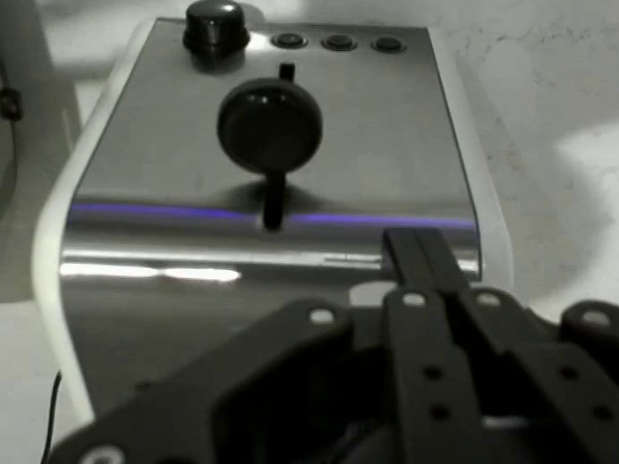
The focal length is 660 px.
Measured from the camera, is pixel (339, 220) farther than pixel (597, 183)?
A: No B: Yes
A
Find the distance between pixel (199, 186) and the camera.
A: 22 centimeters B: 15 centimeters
A
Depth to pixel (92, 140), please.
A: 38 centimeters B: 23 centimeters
B
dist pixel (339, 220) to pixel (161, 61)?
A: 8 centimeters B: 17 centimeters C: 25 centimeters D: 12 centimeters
D
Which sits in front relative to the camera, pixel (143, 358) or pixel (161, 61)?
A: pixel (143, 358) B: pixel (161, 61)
A
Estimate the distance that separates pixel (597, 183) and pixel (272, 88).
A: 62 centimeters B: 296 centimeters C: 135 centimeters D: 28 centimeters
D
